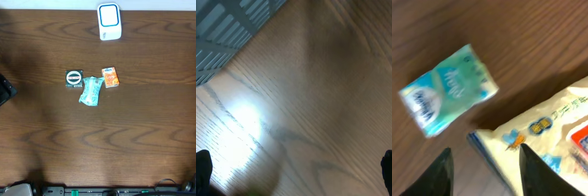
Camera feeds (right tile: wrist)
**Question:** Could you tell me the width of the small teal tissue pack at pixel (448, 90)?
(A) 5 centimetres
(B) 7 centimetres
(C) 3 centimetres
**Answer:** (A) 5 centimetres

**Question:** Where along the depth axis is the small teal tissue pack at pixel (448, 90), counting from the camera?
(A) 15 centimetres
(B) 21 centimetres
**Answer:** (A) 15 centimetres

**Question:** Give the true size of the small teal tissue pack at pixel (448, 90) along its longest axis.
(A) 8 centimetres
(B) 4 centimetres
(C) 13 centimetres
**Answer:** (A) 8 centimetres

